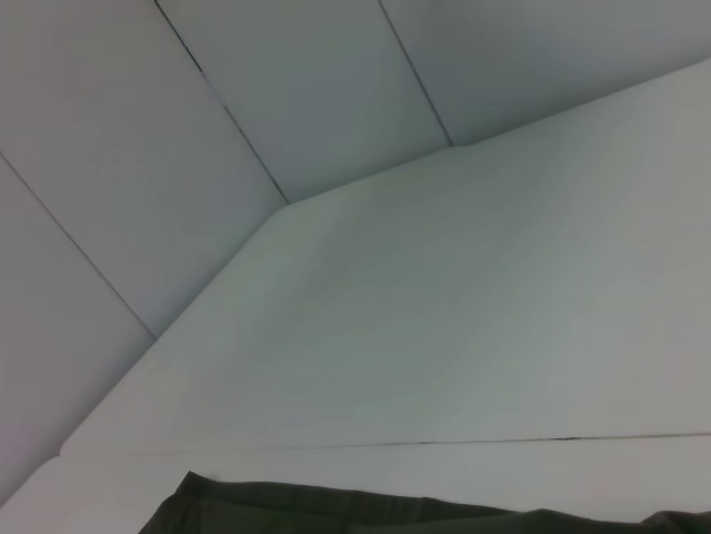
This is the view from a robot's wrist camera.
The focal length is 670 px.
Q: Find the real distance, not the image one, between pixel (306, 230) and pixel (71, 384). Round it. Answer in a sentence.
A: The estimated distance from pixel (71, 384) to pixel (306, 230) is 16 inches.
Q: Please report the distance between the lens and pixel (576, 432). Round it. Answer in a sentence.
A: The estimated depth of pixel (576, 432) from the camera is 17 inches.
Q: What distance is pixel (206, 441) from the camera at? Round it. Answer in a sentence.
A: The camera sees pixel (206, 441) at a depth of 27 inches.
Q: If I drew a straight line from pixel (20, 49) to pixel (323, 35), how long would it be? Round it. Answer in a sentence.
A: Taking depth into account, pixel (20, 49) and pixel (323, 35) are 17 inches apart.
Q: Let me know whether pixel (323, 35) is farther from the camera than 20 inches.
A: yes
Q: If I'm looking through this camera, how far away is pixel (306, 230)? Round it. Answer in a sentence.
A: The z-distance from the camera to pixel (306, 230) is 42 inches.
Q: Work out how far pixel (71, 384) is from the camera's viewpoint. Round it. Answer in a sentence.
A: In this image, the depth of pixel (71, 384) is roughly 37 inches.
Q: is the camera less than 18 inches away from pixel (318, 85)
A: no
